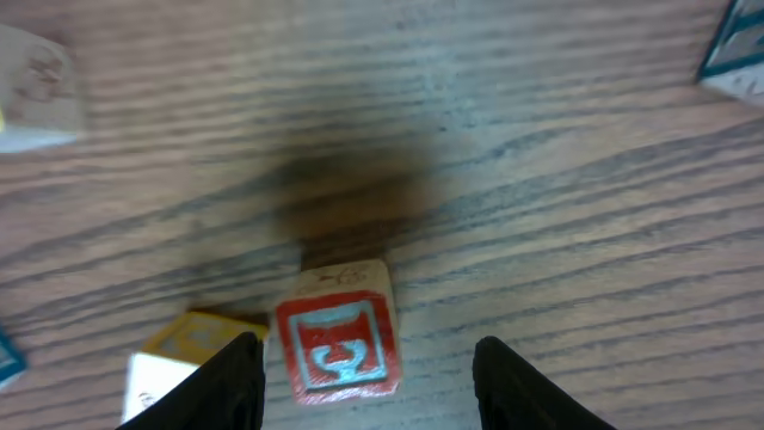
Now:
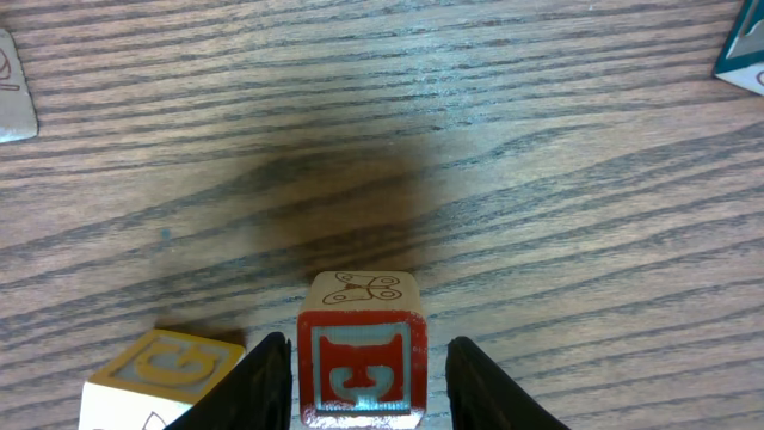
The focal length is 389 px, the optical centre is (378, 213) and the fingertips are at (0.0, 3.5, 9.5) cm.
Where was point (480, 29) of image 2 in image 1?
[483, 40]
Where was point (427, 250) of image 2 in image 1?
[435, 240]
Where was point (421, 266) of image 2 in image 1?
[429, 256]
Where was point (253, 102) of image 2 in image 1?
[278, 107]
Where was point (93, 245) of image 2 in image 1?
[135, 235]
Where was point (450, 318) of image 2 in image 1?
[455, 303]
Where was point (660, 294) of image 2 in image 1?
[649, 282]
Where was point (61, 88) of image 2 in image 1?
[110, 96]
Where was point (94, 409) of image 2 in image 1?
[145, 376]
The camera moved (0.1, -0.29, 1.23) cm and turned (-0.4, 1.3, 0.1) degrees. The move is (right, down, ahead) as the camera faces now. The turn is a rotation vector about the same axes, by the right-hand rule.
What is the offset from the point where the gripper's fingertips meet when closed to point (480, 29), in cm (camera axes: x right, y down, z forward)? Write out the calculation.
Match in image 1: (483, 40)
Lens distortion: small
With the camera's turn undone = (483, 40) rotated by (0.4, -1.3, -0.1) degrees = (474, 38)
Parallax in y = 38 − 29 = 9 px, too small to triangulate
Estimated depth ≈ 10.9 cm
Right of the camera = (x − centre x) × depth / focal length = (480 − 378) × 10.9 / 389 = 2.9 cm
Down from the camera = (y − centre y) × depth / focal length = (29 − 213) × 10.9 / 389 = -5.2 cm
Offset = (right, down, depth) − fingertips = (2.9, -5.2, 10.9) − (0.0, 3.5, 9.5) = (2.9, -8.7, 1.4) cm
Would closing now pinch that exact spot? no
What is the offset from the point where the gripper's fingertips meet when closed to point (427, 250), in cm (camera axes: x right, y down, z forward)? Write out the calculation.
Match in image 1: (435, 240)
Lens distortion: small
With the camera's turn undone = (435, 240) rotated by (0.4, -1.3, -0.1) degrees = (426, 237)
Parallax in y = 237 − 250 = -13 px
Pixels from centre = 237 − 213 = 24 px
Depth = (focal length × move down − pixels from centre × move ahead) / parallax = (389 × (-0.29) − 24 × 1.23) / (-13) = (-112.81 − 29.52) / (-13) = -142.33 / (-13) = 10.9 cm
Right of the camera = (x − centre x) × depth / focal length = (427 − 378) × 10.9 / 389 = 1.4 cm
Down from the camera = (y − centre y) × depth / focal length = (250 − 213) × 10.9 / 389 = 1.0 cm
Offset = (right, down, depth) − fingertips = (1.4, 1.0, 10.9) − (0.0, 3.5, 9.5) = (1.4, -2.5, 1.4) cm
Would closing now pinch that exact spot? no
